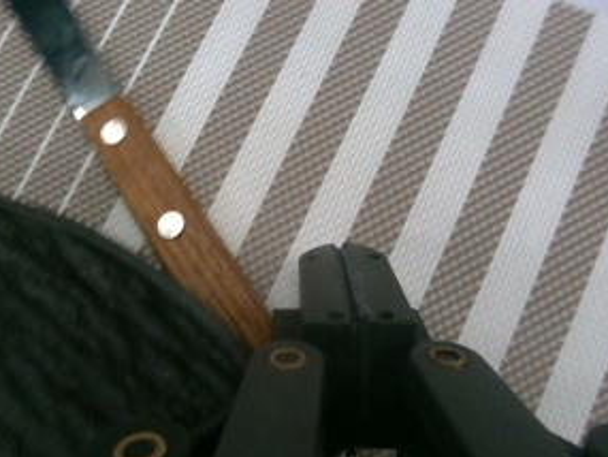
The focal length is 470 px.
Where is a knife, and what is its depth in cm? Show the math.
Pixel: (154, 201)
Edge pixels: (116, 184), (163, 154)
Apparent size = √((163 - 116)² + (184 - 154)²) = 56 px
Physical size ≈ 1.3 cm
Distance from the camera = focal length · physical size / apparent size = 470 · 1.3 / 56 = 10.9 cm
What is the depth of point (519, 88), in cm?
11.7
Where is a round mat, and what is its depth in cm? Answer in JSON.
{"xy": [5, 353], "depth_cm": 9.8}
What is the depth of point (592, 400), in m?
0.11
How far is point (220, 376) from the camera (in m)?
0.09
